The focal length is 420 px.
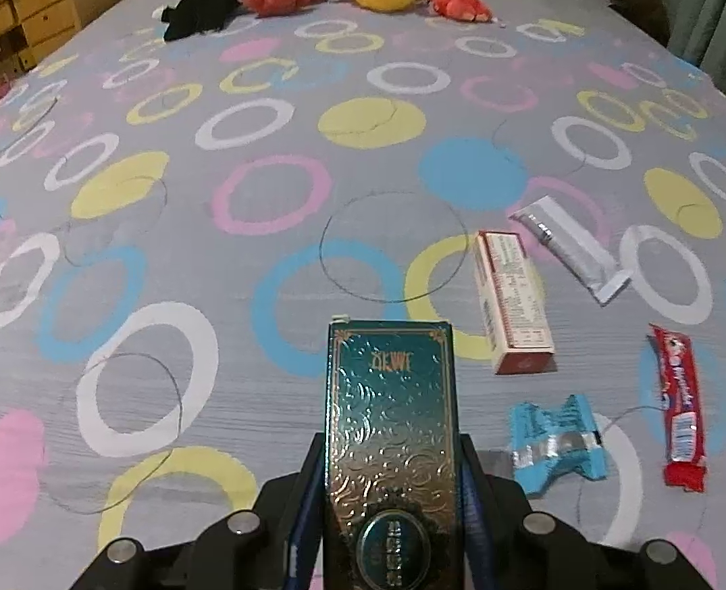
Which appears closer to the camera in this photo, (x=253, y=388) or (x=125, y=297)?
(x=253, y=388)

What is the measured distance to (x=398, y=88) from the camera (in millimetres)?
455

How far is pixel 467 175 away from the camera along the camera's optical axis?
35.1 cm

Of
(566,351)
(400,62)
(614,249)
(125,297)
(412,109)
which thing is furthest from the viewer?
(400,62)

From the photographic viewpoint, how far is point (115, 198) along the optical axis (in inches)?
13.75

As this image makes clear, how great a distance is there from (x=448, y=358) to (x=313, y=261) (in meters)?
0.195

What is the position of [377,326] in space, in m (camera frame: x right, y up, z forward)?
(0.004, -0.009, 0.115)

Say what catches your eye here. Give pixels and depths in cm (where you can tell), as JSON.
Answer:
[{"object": "wooden desk", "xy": [12, 42]}, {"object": "bed", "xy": [194, 211], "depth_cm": 32.8}, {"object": "long dark green embossed box", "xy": [390, 461], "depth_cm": 9.5}]

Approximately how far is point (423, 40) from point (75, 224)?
55.8 cm

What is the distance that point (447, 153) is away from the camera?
0.372 metres

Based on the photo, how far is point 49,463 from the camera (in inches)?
7.83

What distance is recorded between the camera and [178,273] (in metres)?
0.287

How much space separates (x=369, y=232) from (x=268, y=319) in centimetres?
10.1

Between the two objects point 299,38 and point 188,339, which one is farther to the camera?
point 299,38

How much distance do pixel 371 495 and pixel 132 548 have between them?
57mm

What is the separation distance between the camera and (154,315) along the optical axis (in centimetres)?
26.6

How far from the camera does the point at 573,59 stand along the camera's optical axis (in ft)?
1.902

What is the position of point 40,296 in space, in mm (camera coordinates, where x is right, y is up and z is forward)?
(-281, 8, 282)
